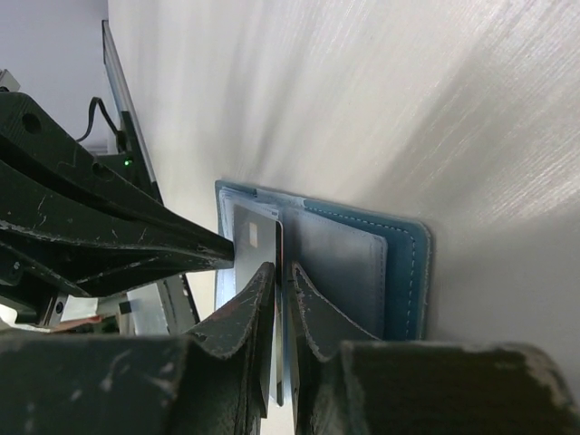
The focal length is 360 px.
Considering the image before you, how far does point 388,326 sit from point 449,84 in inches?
2.73

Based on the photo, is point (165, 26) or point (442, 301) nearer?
point (442, 301)

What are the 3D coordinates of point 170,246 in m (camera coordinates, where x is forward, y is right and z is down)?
(0.171, -0.057, 0.013)

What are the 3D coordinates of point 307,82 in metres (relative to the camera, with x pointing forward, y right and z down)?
(0.130, 0.007, -0.051)

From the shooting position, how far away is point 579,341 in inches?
2.67

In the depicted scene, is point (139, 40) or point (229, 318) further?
point (139, 40)

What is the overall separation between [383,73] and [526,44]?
3.8 cm

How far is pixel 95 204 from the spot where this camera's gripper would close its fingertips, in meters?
0.09

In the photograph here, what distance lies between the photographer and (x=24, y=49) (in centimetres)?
57.4

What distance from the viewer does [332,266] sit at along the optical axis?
12.8cm

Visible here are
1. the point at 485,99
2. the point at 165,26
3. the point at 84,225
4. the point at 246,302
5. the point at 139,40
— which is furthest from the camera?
the point at 139,40

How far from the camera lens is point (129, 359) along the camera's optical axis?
32mm

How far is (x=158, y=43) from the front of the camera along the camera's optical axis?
1.007 feet

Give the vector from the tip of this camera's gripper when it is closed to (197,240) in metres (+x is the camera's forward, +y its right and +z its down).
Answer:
(0.033, -0.044, -0.010)

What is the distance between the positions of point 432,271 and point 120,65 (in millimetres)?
544

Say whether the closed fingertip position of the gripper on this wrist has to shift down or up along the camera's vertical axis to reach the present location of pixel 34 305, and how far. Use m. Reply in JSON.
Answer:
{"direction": "down", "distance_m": 0.021}

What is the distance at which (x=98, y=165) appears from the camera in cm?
15.8

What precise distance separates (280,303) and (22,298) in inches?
4.85

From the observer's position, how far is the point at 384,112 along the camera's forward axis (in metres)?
0.10

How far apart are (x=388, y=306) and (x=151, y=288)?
18.67 inches

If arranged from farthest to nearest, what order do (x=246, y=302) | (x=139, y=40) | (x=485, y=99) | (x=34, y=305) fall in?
(x=139, y=40)
(x=34, y=305)
(x=246, y=302)
(x=485, y=99)

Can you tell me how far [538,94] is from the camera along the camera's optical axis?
0.222 ft

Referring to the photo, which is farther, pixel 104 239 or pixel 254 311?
pixel 104 239

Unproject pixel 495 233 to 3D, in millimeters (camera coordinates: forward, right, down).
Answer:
(79, 46, 3)

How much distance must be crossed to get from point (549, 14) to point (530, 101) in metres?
0.01

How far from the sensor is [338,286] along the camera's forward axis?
0.414 ft

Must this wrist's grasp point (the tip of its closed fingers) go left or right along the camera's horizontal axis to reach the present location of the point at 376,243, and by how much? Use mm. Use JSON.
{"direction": "right", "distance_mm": 30}
